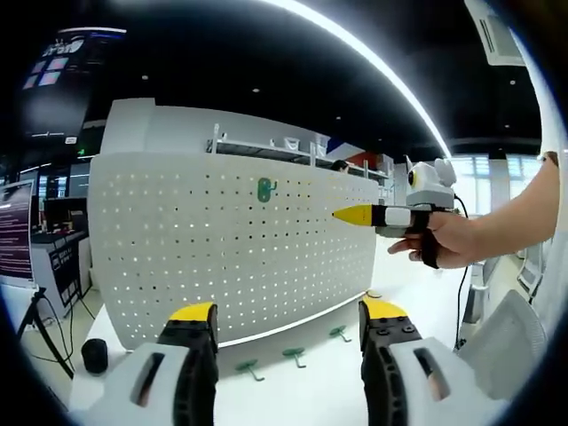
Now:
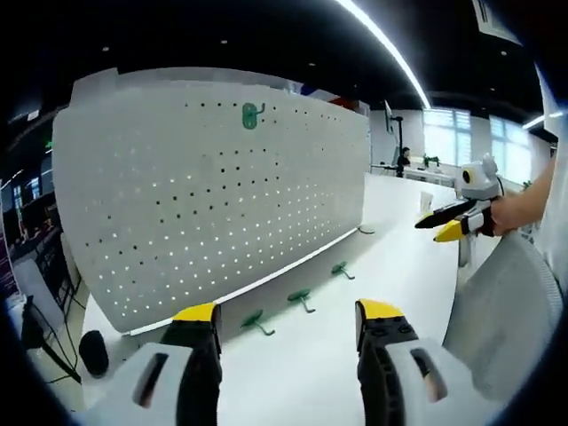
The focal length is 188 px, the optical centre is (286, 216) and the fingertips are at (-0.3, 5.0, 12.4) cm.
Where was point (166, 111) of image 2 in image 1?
[191, 175]
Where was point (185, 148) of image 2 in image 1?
[205, 206]
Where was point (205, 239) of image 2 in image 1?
[214, 280]
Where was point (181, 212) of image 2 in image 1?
[196, 253]
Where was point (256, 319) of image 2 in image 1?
[250, 366]
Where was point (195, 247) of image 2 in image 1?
[205, 285]
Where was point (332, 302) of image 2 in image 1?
[325, 360]
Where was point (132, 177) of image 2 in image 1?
[158, 214]
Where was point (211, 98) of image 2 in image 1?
[231, 171]
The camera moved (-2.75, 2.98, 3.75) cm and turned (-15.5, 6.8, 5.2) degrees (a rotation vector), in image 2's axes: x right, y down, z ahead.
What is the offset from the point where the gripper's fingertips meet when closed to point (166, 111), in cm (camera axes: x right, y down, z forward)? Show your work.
Match in image 1: (191, 175)
Lens distortion: too large to triangulate
Depth by eye ≈ 18.2 cm
Right of the camera ≈ -16.0 cm
Down from the camera ≈ -14.0 cm
Offset = (right, down, depth) - fingertips = (-16.0, -14.0, 18.2) - (-0.3, 5.0, 12.4) = (-15.7, -19.0, 5.8) cm
If I closed now, would that point be between the fingertips? no
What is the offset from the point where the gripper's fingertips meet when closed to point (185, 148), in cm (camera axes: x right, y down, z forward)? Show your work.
Match in image 1: (205, 206)
Lens distortion: too large to triangulate
Depth by eye ≈ 21.7 cm
Right of the camera ≈ -13.8 cm
Down from the camera ≈ -9.3 cm
Offset = (right, down, depth) - fingertips = (-13.8, -9.3, 21.7) - (-0.3, 5.0, 12.4) = (-13.5, -14.3, 9.3) cm
If I closed now, would that point be between the fingertips? no
